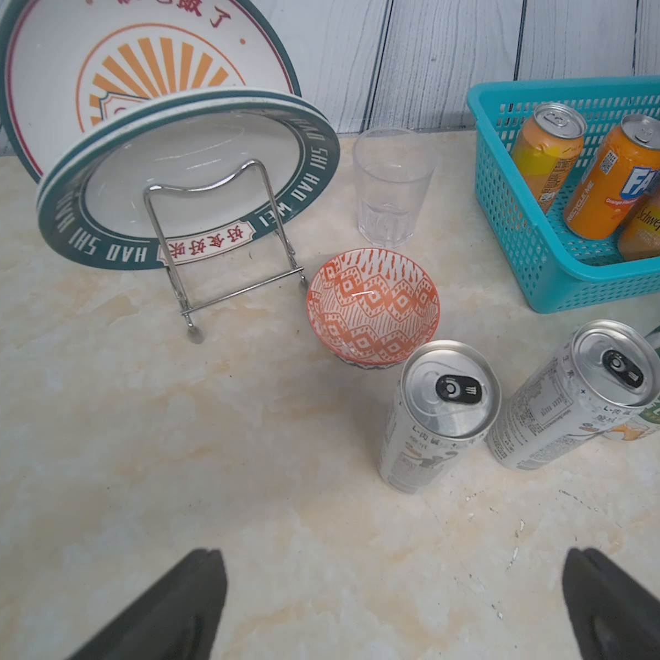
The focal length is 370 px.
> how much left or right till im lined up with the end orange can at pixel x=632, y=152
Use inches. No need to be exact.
It comes to 10 inches right.
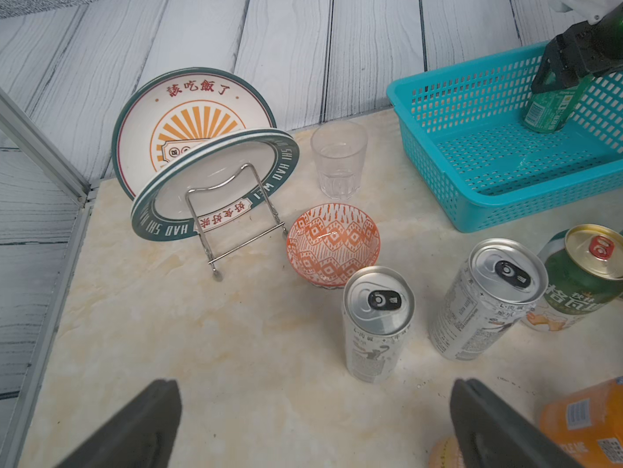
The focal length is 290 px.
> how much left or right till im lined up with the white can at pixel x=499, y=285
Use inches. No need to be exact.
It comes to 6 inches right.
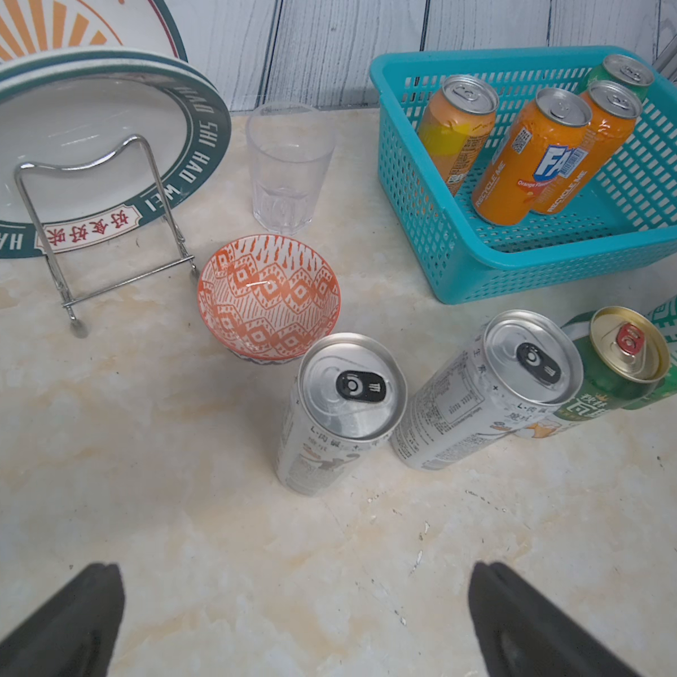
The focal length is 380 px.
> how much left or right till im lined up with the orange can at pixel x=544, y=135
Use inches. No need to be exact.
It comes to 9 inches right.
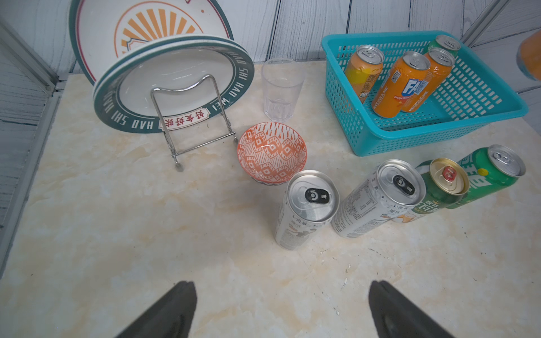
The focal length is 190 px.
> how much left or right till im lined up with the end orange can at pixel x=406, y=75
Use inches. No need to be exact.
It comes to 10 inches right.
